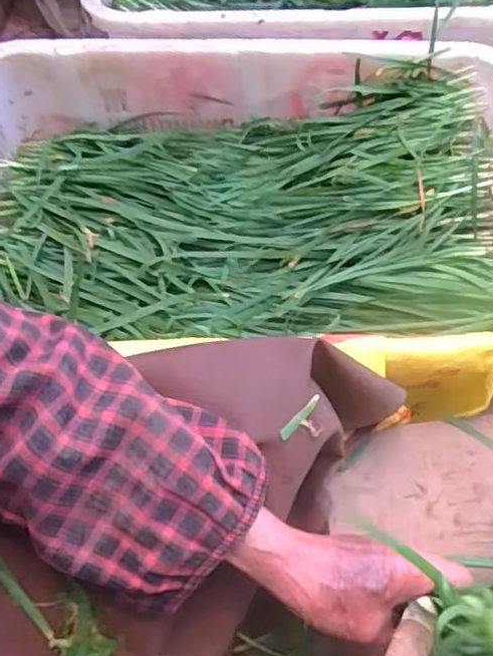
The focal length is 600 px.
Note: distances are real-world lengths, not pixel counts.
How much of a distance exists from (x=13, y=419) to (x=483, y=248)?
20.30 inches

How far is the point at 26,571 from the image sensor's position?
17.36 inches

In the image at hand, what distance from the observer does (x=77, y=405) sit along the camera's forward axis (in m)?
0.359

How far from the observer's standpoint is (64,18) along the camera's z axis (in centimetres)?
133.4

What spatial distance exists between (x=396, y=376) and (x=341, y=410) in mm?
63

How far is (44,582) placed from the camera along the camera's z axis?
44.1 centimetres

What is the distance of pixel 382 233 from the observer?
2.208 ft

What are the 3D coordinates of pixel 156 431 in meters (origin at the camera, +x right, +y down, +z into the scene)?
(-0.050, 0.061, 0.358)

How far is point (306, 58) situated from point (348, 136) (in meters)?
0.112

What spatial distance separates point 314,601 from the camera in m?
0.365

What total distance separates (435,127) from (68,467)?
628 millimetres

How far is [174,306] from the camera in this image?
25.12 inches

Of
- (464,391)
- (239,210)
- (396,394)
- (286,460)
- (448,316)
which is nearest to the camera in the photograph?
(286,460)

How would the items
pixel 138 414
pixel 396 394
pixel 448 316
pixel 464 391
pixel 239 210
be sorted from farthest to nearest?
pixel 239 210
pixel 448 316
pixel 464 391
pixel 396 394
pixel 138 414

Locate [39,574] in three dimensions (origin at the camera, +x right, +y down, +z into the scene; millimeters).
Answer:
(-142, 173, 441)

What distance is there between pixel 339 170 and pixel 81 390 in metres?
0.498

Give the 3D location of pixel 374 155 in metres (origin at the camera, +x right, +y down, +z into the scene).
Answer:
(0.165, -0.218, 0.754)

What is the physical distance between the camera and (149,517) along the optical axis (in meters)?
0.358

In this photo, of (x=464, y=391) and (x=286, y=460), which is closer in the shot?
(x=286, y=460)

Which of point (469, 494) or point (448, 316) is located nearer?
point (469, 494)

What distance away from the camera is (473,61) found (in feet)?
2.498

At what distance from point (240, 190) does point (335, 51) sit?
21.5 centimetres

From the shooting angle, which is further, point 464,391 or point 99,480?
point 464,391
